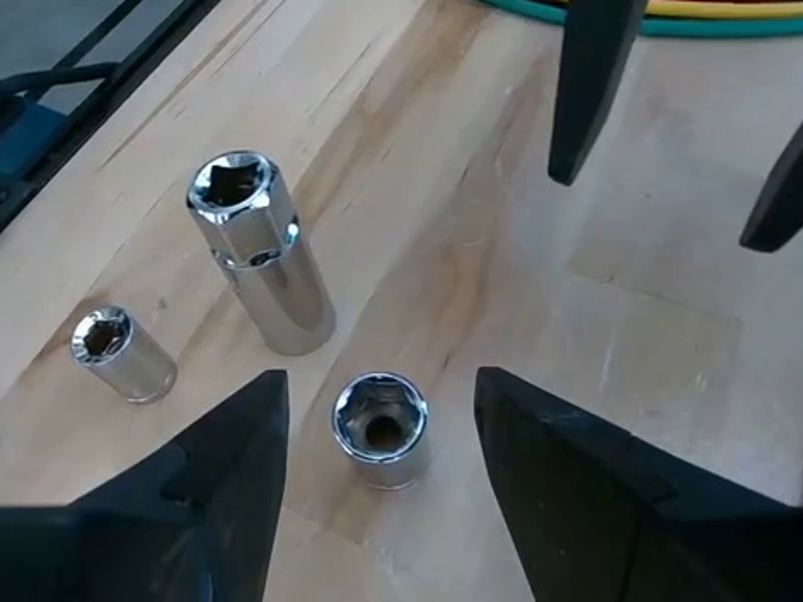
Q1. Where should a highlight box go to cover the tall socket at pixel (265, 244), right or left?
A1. left

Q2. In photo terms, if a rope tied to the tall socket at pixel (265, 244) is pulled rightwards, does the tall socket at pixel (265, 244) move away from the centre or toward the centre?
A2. toward the centre

